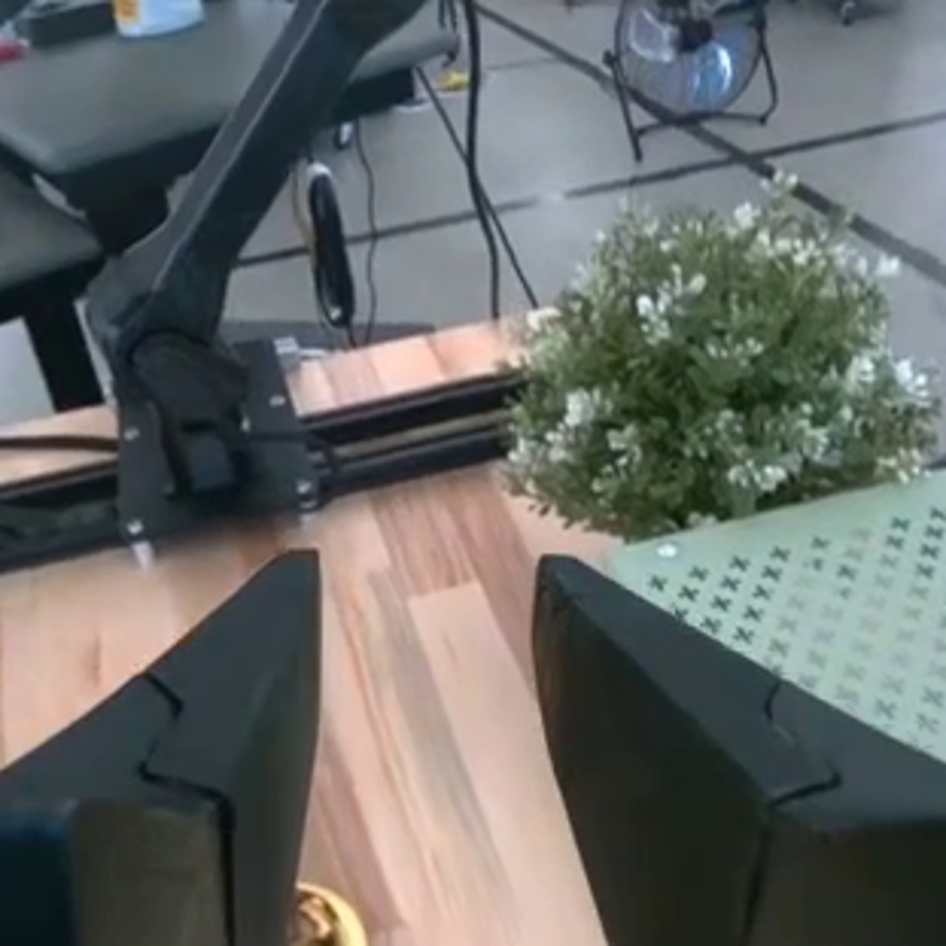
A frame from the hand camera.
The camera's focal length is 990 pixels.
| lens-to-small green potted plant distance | 395 millimetres. |
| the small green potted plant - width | 155 millimetres. |
